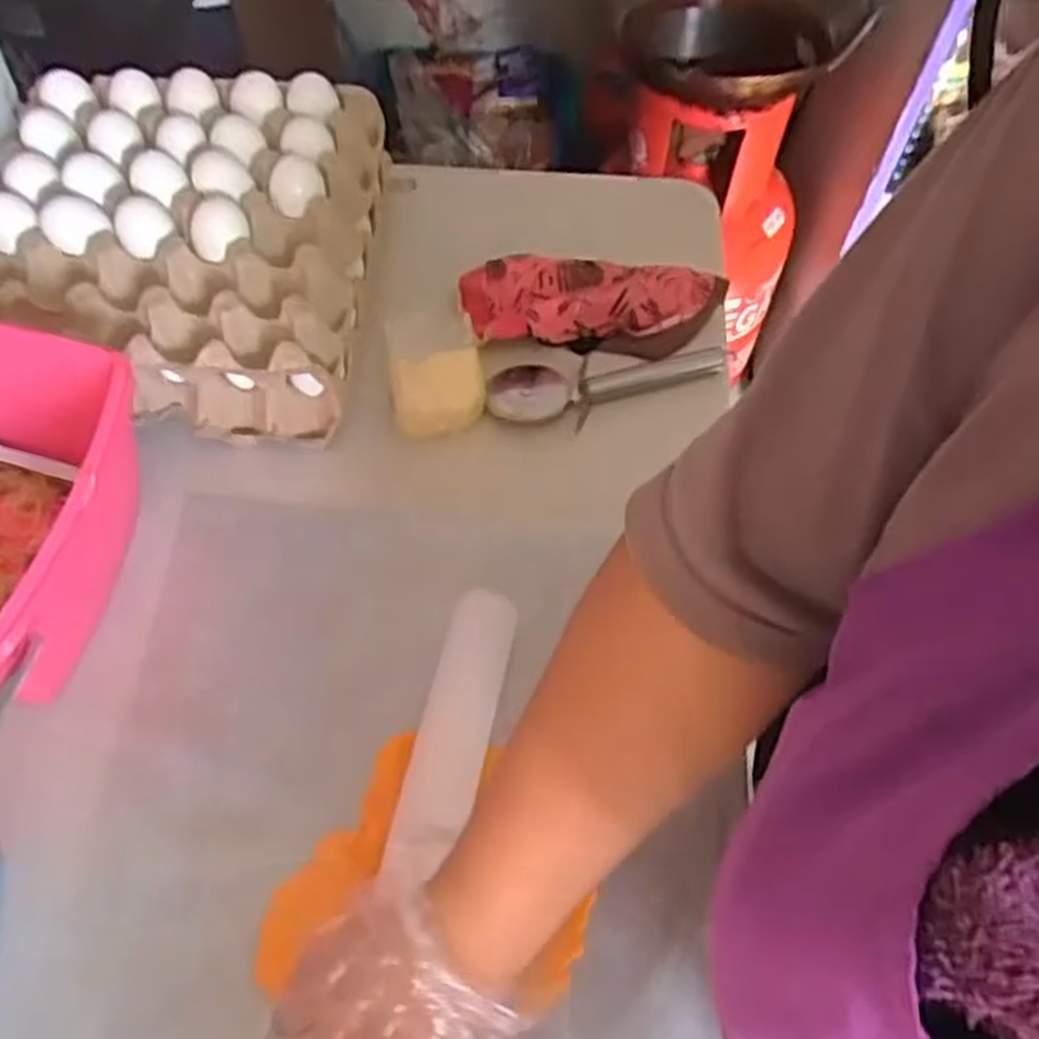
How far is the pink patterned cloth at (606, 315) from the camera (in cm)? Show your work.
Opposite edges: (457, 284), (719, 305)
Physical span: about 19.8 cm
Apparent span = sqrt((719 - 457)^2 + (305 - 284)^2) = 263 px
Focal length: about 880 px
Distance from the camera = focal length * physical span / apparent span = 880 * 19.8 / 263 = 66.3 cm
